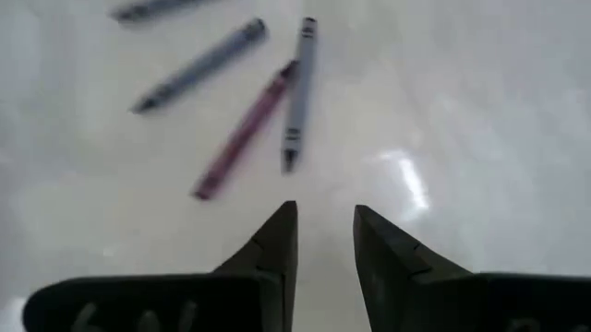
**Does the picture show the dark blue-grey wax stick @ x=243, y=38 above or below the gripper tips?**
Above

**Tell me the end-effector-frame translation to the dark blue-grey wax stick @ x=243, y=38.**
Left: 0.044 m, up: 0.065 m and forward: 0.102 m

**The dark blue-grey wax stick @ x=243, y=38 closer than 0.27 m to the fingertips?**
Yes

